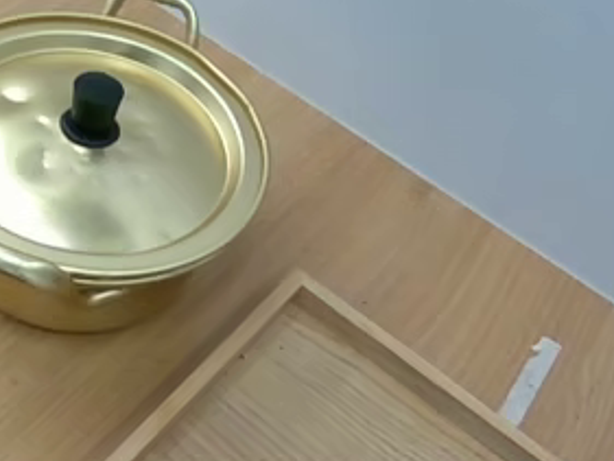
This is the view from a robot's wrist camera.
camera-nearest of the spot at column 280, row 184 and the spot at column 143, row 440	the spot at column 143, row 440
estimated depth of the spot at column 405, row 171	55.5 cm
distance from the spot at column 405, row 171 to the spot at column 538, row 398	16.5 cm
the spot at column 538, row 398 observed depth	46.6 cm
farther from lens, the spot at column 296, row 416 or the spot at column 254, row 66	the spot at column 254, row 66
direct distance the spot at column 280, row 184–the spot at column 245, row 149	10.5 cm
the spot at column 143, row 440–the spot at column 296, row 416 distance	8.2 cm
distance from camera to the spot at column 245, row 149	40.7 cm
